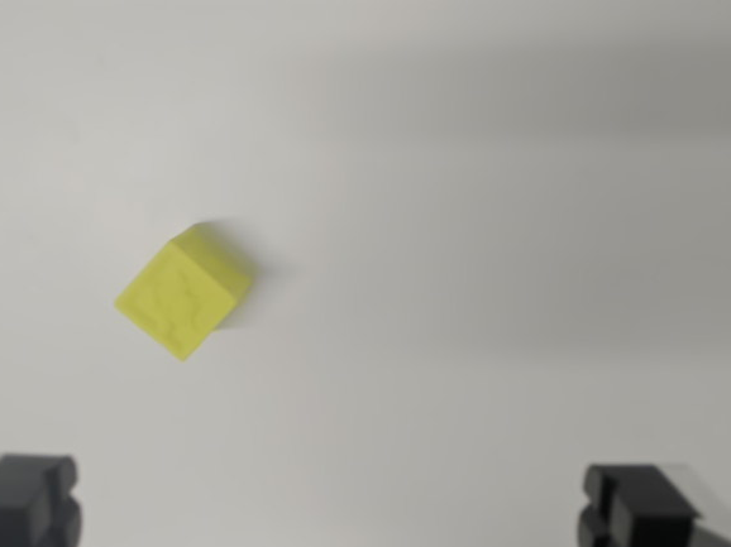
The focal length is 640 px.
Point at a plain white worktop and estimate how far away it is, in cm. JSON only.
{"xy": [453, 190], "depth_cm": 40.7}
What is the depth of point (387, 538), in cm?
48.6
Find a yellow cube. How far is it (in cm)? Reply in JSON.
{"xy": [186, 289], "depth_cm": 38.0}
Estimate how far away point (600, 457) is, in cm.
45.9
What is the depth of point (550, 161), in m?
0.399
